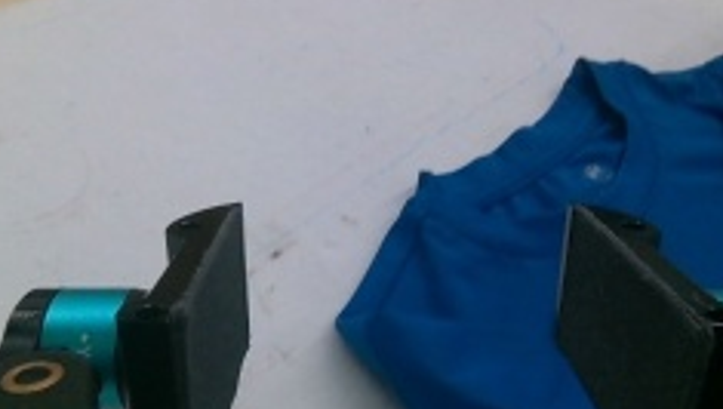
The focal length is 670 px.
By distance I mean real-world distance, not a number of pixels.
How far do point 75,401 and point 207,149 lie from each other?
0.22 metres

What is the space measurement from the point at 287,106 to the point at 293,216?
0.07m

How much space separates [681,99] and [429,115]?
0.420ft

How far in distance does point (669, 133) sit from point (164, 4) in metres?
0.26

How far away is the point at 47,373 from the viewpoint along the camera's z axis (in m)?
0.07

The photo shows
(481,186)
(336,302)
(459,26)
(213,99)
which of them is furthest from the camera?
(459,26)

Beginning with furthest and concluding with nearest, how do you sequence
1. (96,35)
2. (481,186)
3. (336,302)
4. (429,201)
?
(96,35) > (481,186) > (429,201) > (336,302)

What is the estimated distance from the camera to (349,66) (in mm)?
330

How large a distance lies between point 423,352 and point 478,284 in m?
0.06

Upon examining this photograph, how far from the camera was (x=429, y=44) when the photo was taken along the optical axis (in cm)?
35.4

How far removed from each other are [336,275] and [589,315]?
14.1 cm

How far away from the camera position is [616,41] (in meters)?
0.38

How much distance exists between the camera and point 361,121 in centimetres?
29.8

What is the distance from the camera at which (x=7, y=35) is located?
31.5cm

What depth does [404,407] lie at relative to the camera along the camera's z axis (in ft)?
0.64

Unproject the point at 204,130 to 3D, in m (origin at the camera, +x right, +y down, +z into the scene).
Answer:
(-0.066, -0.031, 0.280)

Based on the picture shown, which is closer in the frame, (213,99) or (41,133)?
(41,133)

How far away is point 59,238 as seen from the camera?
0.747 feet

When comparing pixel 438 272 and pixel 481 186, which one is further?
pixel 481 186

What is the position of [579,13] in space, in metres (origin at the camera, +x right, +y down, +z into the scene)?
(0.128, -0.111, 0.403)

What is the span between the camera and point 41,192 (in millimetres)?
243

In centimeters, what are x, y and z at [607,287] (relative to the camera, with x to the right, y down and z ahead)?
(3.4, 1.2, 9.3)

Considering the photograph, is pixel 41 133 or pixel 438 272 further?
pixel 41 133
